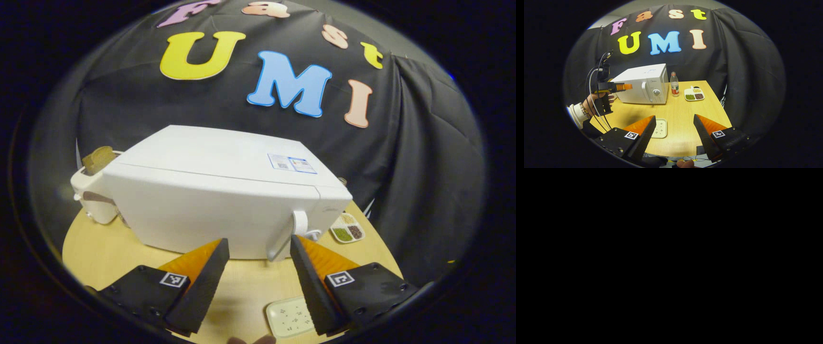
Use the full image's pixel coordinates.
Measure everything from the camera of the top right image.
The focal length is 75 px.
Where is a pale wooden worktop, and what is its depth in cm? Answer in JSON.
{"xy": [685, 116], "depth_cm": 41.8}
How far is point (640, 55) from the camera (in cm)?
72.4
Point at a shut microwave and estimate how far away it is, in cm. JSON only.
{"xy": [643, 84], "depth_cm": 42.2}
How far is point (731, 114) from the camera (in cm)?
65.5
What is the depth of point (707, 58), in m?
0.72
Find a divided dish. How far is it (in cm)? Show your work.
Location: (694, 94)
Edge pixels: (683, 94), (703, 92)
Size in pixels = sqrt((703 - 683)^2 + (94 - 92)^2) = 20 px
Physical size: about 16.3 cm
Distance from the camera = focal length * physical size / size in pixels = 75 * 16.3 / 20 = 61.1 cm
